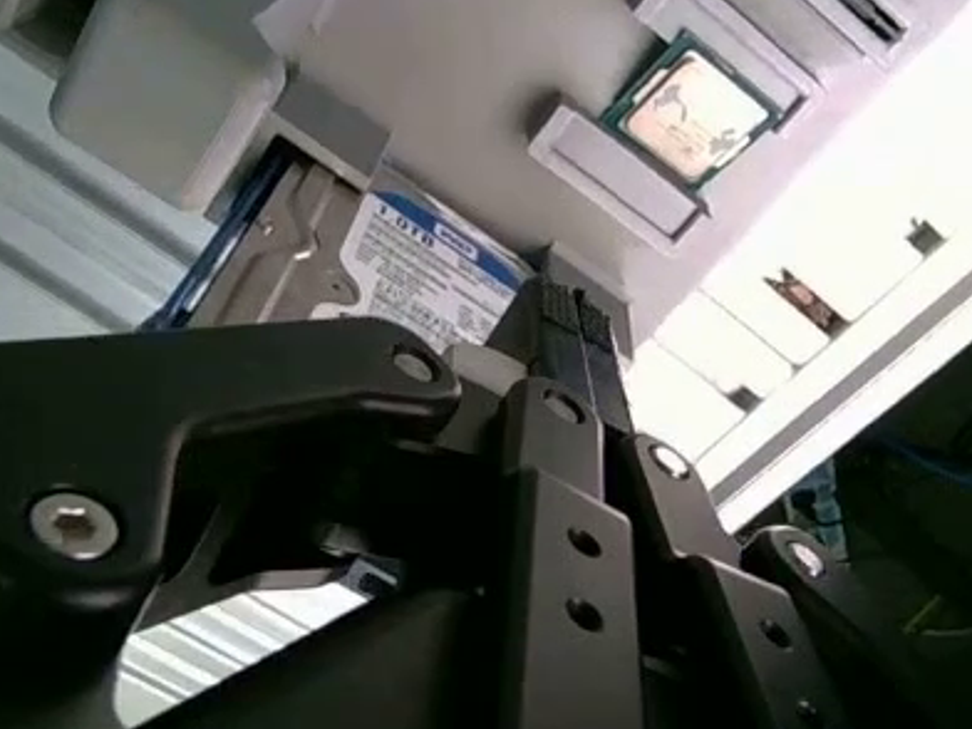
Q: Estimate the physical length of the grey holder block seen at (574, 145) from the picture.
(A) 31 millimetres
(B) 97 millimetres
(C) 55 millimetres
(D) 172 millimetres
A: C
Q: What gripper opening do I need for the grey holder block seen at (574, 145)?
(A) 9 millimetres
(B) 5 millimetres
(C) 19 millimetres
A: C
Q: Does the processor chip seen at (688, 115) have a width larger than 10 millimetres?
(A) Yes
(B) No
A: A
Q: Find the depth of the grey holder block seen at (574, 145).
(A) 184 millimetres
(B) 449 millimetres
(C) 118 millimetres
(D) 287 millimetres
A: D
